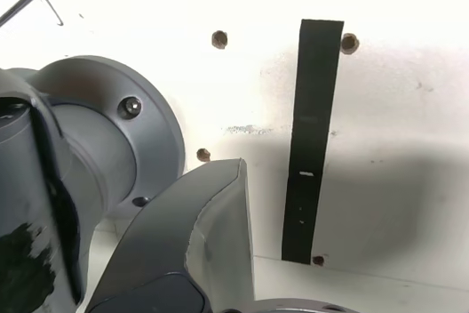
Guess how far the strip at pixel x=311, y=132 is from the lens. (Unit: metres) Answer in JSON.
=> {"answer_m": 0.191}
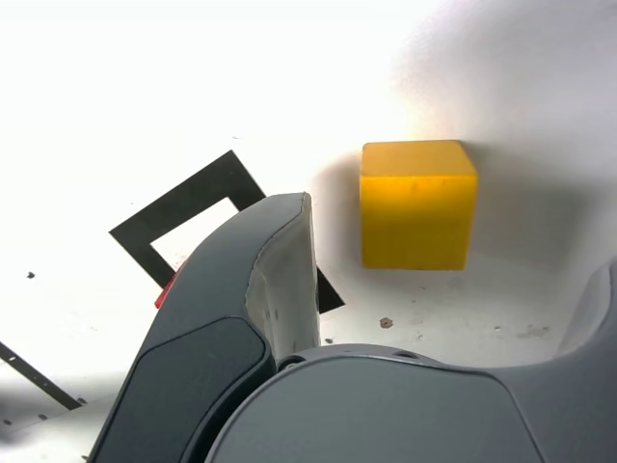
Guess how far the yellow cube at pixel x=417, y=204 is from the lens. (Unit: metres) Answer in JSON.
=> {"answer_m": 0.134}
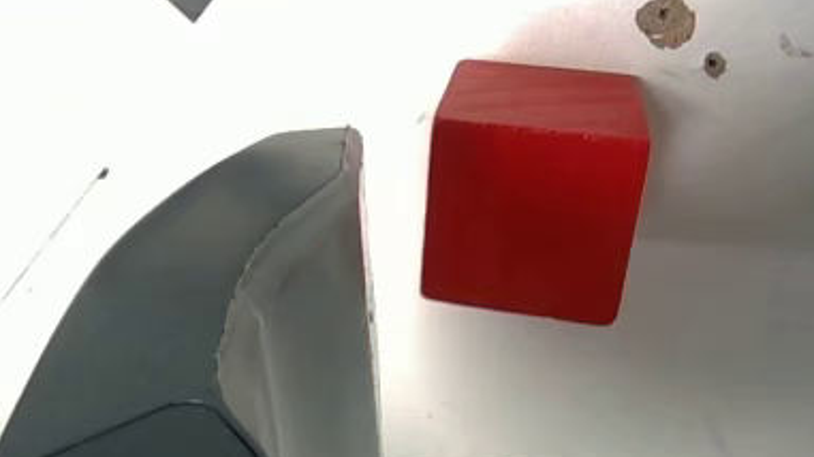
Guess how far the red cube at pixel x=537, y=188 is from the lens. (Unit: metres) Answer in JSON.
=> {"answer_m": 0.155}
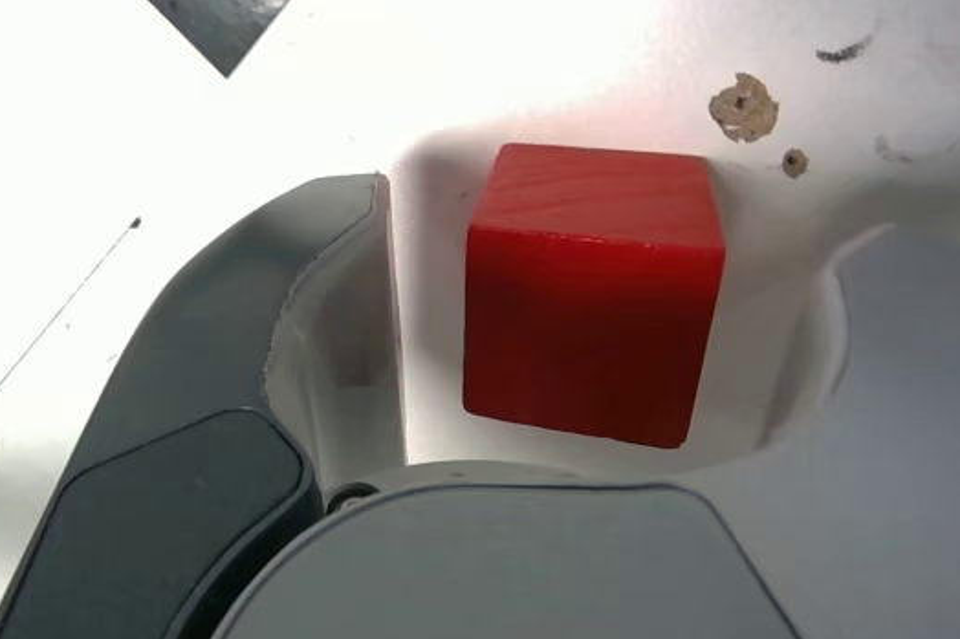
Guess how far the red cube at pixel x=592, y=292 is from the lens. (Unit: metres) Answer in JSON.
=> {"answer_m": 0.115}
